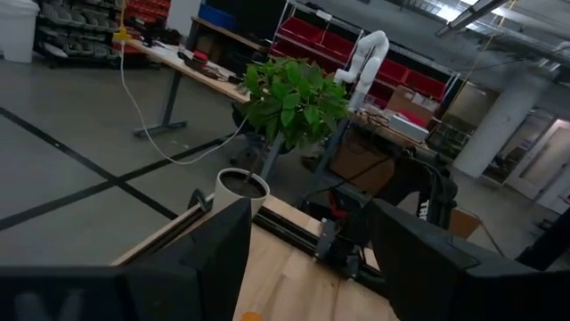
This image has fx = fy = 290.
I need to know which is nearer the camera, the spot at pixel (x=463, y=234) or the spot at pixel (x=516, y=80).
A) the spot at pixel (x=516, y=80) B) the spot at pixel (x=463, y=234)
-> B) the spot at pixel (x=463, y=234)
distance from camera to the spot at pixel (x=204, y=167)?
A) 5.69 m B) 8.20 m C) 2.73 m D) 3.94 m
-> C) 2.73 m
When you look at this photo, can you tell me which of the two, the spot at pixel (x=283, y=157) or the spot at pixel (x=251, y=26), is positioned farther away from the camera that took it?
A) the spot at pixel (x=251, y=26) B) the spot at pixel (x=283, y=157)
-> A) the spot at pixel (x=251, y=26)
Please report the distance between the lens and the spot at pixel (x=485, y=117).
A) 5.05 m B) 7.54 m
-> A) 5.05 m
